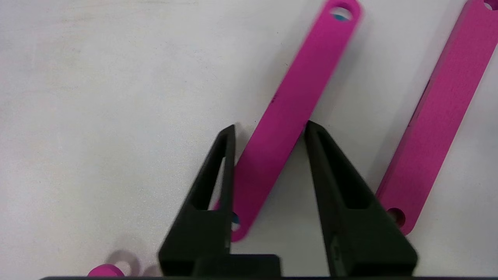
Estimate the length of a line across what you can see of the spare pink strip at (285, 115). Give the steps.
Real size: about 1.9 cm
Edge pixels: (268, 106), (304, 125)
Size in the image = sqrt((304 - 268)^2 + (125 - 106)^2) = 41 px
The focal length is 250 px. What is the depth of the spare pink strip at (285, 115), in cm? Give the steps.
Depth = focal length * real size / size in the image = 250 * 1.9 / 41 = 11.6 cm
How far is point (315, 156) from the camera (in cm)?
10.5
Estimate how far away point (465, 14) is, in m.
0.12
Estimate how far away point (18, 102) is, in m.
0.14
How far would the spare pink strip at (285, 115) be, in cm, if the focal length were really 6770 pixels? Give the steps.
Depth = focal length * real size / size in the image = 6770 * 1.9 / 41 = 313.7 cm
